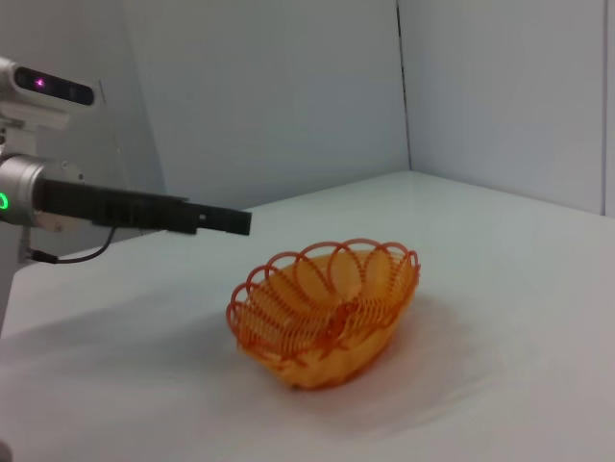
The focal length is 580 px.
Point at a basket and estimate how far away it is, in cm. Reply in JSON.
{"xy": [328, 312], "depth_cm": 46.5}
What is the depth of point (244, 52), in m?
0.84
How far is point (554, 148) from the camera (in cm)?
65.8
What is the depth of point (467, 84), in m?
0.78
